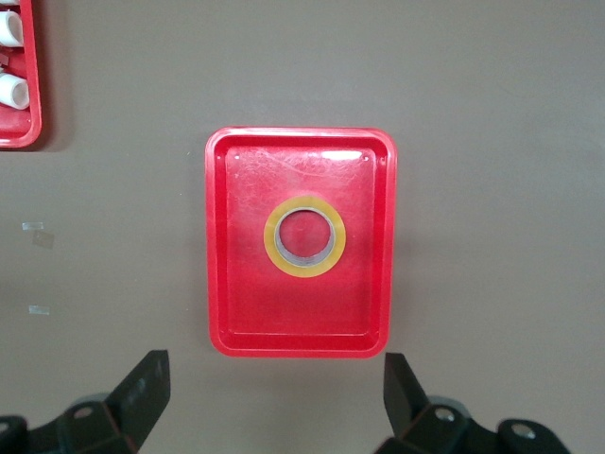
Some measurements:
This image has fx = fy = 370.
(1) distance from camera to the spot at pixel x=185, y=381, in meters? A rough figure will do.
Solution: 0.58 meters.
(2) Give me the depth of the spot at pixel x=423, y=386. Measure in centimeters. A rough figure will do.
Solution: 58 centimeters.
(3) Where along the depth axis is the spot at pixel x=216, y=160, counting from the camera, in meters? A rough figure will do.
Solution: 0.51 meters.
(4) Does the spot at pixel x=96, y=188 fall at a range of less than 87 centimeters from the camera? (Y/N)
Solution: Y.
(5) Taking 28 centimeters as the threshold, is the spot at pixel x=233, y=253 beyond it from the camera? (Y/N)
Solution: Y.
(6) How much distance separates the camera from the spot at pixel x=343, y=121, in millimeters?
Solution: 526 millimeters.
